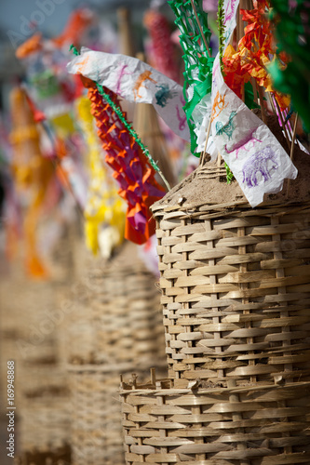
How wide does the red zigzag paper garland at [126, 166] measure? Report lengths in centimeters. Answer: 7 cm
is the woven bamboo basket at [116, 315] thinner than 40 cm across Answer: Yes
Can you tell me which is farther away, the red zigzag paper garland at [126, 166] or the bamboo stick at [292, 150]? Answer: The red zigzag paper garland
